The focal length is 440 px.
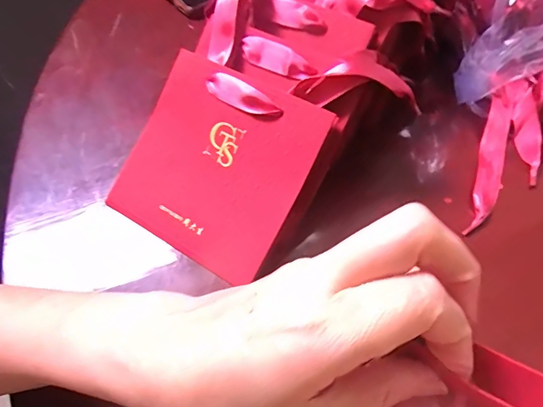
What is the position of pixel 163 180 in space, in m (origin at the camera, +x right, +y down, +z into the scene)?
(-0.085, -0.018, 0.346)

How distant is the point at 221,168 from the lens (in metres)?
0.337

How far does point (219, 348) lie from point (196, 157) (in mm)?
210

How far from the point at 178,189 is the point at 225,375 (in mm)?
216

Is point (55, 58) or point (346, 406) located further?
point (55, 58)

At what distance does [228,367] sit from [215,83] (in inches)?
9.35

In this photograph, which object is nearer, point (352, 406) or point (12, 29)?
point (352, 406)

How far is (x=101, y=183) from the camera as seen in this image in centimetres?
37.6

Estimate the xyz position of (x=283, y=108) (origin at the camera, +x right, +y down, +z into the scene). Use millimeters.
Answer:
(8, -67, 315)

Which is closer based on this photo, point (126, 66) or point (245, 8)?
point (245, 8)

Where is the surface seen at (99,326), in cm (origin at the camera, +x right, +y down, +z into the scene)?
(-7.4, 5.3, 18.9)

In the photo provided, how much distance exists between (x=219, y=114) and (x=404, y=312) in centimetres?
23.8

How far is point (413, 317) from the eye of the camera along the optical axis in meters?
0.136

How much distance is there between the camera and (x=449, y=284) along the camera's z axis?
150mm

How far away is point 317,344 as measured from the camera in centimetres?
13.2

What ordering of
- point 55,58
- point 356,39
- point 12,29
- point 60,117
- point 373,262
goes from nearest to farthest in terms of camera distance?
point 373,262, point 12,29, point 356,39, point 60,117, point 55,58

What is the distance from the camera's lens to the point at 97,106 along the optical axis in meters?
0.415

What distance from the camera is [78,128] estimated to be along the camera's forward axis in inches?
15.86

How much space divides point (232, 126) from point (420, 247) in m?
0.218

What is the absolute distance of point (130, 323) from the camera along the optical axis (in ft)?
0.603

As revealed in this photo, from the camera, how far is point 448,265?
0.483ft

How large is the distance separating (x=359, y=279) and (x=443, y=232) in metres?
0.031

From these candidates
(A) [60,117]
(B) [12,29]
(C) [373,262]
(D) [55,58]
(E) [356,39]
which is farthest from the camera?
(D) [55,58]
